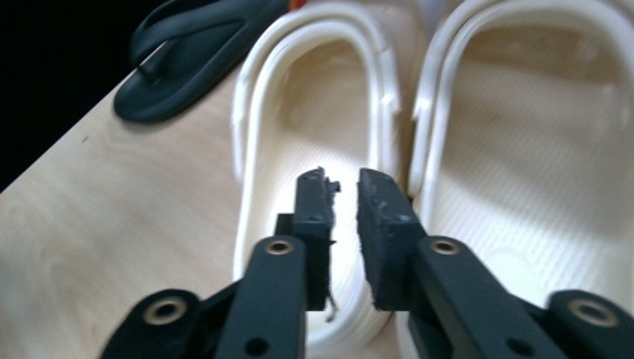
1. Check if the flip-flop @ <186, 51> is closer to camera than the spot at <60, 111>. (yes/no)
yes
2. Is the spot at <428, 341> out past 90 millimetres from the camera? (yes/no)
no
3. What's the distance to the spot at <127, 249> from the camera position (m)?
Looks like 0.267 metres.
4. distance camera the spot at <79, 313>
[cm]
Looks like 24.7 centimetres.
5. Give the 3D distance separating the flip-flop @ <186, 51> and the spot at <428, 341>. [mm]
~396 millimetres
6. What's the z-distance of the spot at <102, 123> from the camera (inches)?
Around 15.3 inches.
